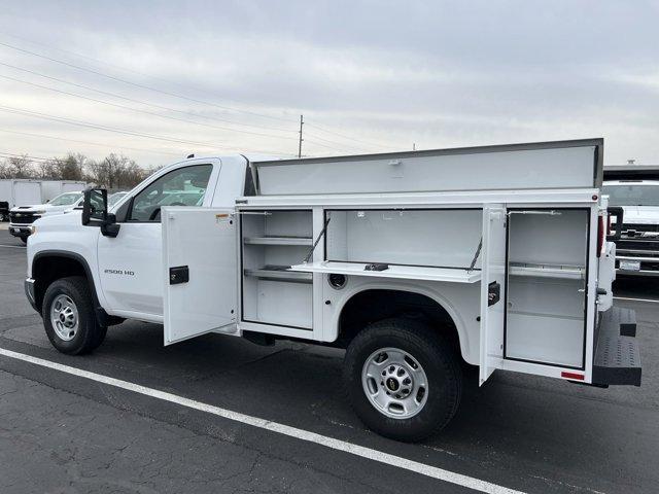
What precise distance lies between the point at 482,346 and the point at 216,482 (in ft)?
6.12

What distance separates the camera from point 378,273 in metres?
3.75

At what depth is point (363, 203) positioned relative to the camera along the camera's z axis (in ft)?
13.2

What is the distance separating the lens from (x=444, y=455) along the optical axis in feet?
12.5

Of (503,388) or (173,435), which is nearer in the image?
(173,435)

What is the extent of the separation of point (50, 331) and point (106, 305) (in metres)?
0.98

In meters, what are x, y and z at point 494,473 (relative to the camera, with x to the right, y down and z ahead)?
(1.07, 1.47, 3.56)

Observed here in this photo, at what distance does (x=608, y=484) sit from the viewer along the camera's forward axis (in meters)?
3.44

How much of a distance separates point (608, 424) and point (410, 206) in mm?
2422

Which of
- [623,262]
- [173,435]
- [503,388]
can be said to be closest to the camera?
[173,435]

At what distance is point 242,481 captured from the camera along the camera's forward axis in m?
3.46

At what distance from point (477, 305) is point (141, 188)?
344 cm

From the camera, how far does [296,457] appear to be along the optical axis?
148 inches

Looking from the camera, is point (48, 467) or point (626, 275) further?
point (626, 275)

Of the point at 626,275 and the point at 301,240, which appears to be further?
the point at 626,275

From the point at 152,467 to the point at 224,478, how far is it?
0.51 metres

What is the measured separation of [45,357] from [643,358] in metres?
6.53

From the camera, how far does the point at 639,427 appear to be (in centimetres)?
431

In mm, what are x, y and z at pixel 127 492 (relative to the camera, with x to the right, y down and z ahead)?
(-1224, 1486, 3328)

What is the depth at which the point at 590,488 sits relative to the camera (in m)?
3.39

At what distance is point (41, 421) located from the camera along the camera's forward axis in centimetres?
432

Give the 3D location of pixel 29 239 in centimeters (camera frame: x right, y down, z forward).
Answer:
(-335, -9, 614)

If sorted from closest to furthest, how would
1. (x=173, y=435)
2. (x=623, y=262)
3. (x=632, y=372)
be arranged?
(x=632, y=372)
(x=173, y=435)
(x=623, y=262)
